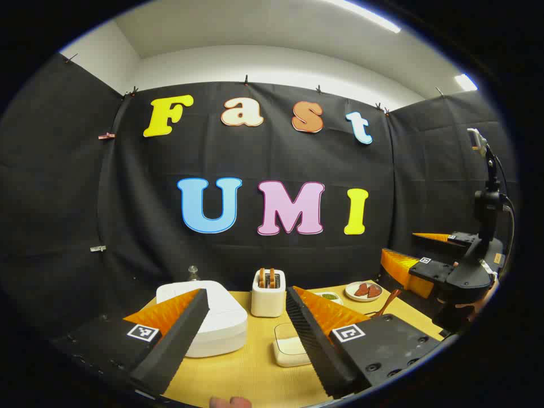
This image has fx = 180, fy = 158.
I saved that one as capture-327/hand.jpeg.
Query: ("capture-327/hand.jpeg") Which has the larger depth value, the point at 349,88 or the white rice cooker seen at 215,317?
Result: the point at 349,88
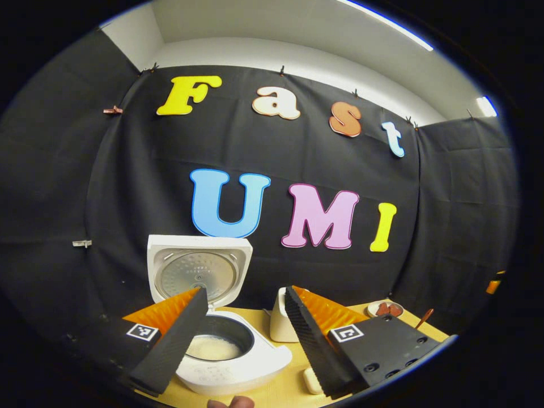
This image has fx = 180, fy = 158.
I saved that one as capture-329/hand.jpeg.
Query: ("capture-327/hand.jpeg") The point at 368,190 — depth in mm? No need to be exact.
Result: 1005 mm
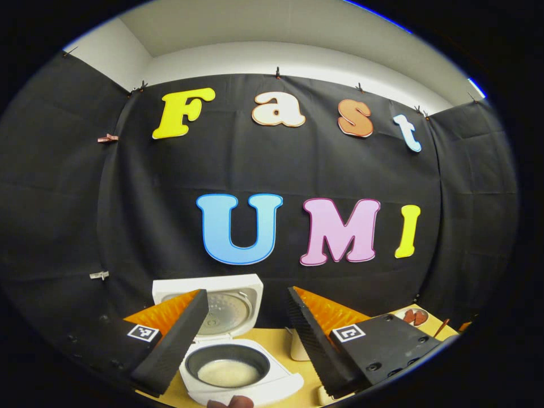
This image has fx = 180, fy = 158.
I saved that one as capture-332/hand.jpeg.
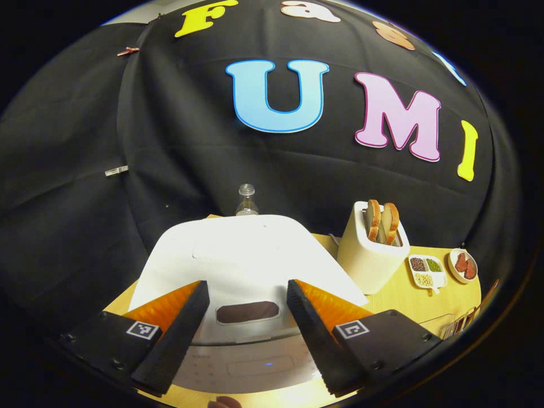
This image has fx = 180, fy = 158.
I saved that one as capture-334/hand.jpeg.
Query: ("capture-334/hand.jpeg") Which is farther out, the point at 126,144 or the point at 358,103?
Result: the point at 126,144
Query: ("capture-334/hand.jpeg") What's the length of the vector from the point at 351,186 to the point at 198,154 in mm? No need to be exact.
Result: 527 mm
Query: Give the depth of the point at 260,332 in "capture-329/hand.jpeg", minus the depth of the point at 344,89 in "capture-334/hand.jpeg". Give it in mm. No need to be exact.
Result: 100 mm
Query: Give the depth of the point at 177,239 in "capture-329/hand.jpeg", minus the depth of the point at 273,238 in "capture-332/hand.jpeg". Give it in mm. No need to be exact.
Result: -357 mm
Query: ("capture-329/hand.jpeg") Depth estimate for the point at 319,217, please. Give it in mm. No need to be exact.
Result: 781 mm
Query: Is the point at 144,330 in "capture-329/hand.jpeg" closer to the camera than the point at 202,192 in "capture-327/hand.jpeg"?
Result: yes
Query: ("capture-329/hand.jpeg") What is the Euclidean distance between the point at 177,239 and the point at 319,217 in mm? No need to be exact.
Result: 613 mm
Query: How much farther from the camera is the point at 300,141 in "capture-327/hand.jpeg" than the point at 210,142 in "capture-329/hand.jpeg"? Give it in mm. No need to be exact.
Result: 258 mm
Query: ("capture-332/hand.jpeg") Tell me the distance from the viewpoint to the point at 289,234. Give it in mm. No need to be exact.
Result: 677 mm
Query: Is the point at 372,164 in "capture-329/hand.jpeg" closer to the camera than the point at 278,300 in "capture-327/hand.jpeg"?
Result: no
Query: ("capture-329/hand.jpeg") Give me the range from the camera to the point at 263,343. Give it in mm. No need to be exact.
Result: 305 mm
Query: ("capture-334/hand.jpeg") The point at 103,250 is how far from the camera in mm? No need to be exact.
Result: 513 mm
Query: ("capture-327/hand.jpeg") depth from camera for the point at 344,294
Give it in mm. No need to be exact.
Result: 751 mm
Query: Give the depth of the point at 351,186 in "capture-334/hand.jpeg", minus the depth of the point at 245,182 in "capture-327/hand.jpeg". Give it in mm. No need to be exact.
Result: -342 mm
